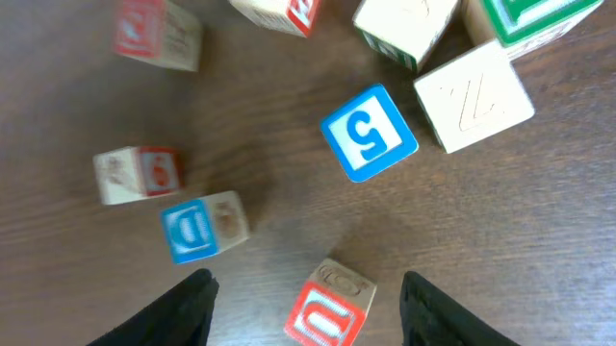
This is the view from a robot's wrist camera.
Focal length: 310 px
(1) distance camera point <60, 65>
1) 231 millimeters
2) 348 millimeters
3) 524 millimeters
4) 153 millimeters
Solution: 1
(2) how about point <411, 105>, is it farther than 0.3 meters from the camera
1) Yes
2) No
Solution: 2
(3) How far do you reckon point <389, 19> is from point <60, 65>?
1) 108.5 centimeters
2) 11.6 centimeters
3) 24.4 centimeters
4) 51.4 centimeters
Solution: 3
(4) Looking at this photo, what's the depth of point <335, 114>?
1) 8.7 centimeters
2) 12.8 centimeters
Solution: 2
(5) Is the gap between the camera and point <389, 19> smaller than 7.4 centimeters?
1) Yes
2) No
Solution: 2
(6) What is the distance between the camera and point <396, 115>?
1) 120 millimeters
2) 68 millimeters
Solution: 1
